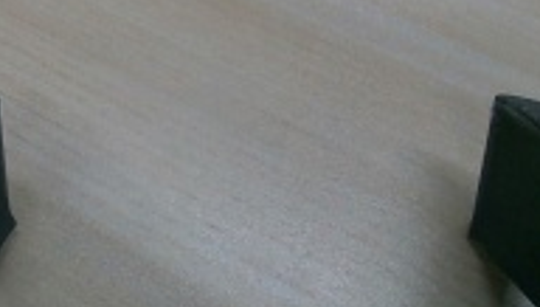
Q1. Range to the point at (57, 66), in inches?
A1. I'd estimate 4.5 in.

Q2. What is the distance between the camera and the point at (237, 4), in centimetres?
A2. 12.5 cm from the camera.

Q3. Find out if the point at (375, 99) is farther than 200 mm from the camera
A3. No.

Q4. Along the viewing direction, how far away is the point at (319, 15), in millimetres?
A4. 126 mm.

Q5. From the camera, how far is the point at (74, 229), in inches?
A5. About 4.1 in.

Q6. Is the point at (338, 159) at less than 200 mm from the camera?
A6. Yes.

